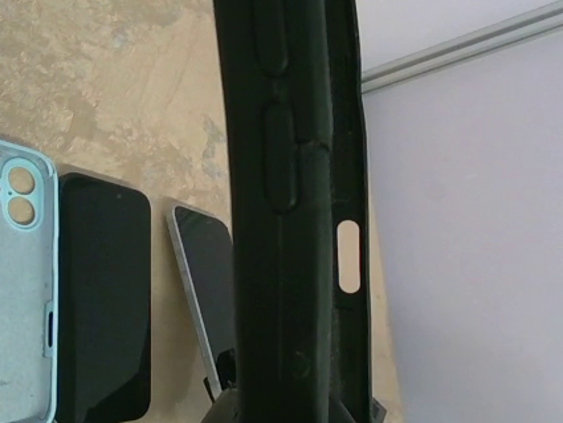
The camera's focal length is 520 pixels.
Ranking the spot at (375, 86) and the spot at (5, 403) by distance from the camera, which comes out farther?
The spot at (375, 86).
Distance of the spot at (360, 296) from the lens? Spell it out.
Twelve centimetres.
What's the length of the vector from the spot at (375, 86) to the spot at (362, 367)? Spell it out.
Seventy-nine centimetres.
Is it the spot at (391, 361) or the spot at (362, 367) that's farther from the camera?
The spot at (391, 361).
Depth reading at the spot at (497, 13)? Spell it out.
Seventy-four centimetres.
